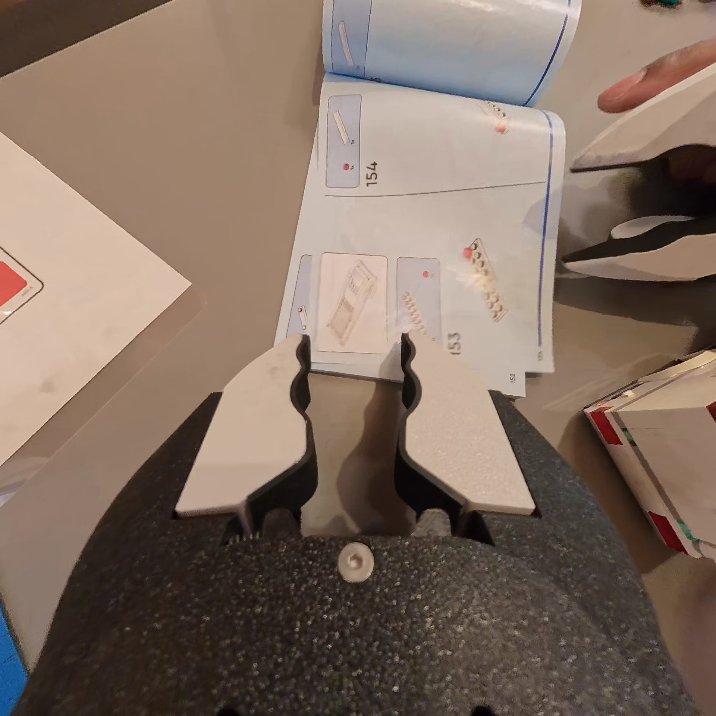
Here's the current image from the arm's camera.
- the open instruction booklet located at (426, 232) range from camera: 6.6 inches
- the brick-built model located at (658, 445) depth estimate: 4.7 inches
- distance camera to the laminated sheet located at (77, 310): 5.8 inches
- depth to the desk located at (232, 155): 6.9 inches
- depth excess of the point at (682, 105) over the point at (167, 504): 1.8 inches
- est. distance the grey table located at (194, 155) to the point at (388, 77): 4.8 inches
